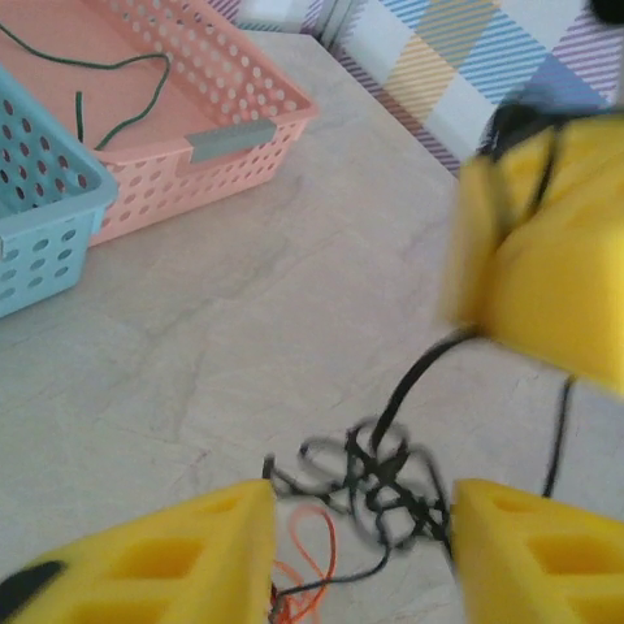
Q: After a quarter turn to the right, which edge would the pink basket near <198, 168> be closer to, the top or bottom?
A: Top.
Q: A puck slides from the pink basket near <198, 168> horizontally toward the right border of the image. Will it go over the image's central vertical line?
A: Yes.
